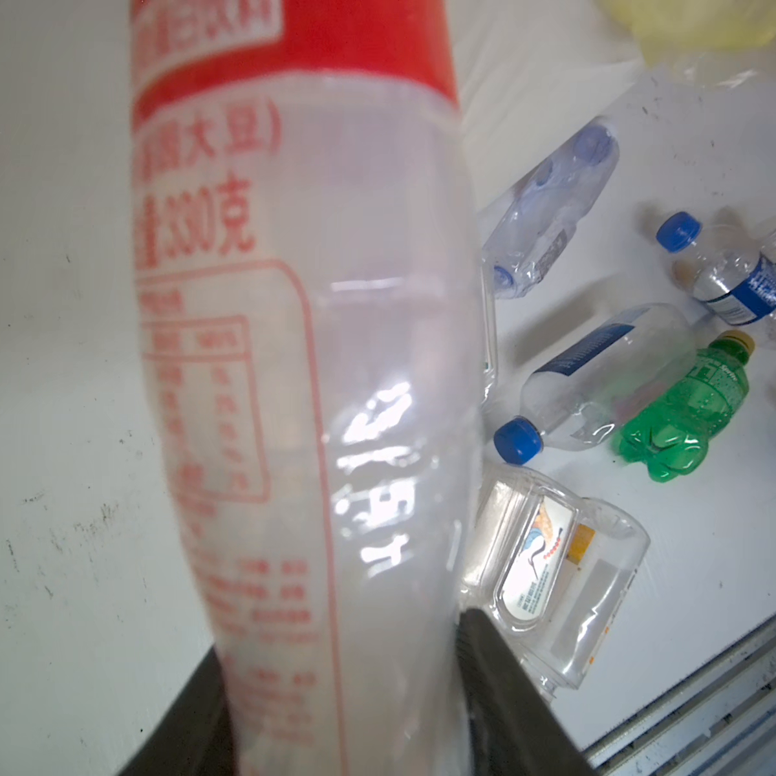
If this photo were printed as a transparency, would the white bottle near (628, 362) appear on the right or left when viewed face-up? right
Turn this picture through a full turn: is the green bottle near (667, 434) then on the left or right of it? right
